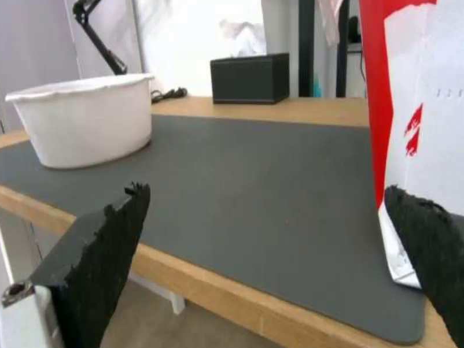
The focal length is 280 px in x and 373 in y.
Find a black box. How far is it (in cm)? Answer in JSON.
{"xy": [246, 79], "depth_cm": 78.7}
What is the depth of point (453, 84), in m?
0.166
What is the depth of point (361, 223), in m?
0.289
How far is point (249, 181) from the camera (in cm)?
39.3
